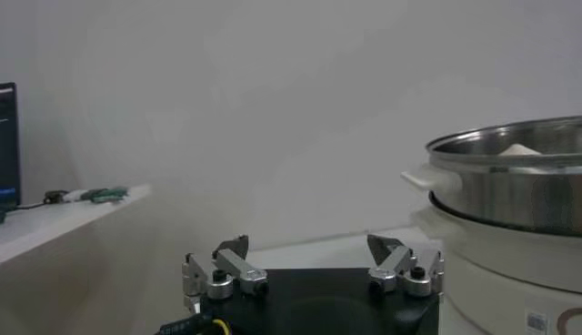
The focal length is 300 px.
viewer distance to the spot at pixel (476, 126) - 26 inches
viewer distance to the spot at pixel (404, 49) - 25 inches
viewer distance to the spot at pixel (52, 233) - 15 inches
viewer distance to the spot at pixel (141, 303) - 31 inches
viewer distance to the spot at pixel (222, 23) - 25 inches
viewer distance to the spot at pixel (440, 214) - 15 inches
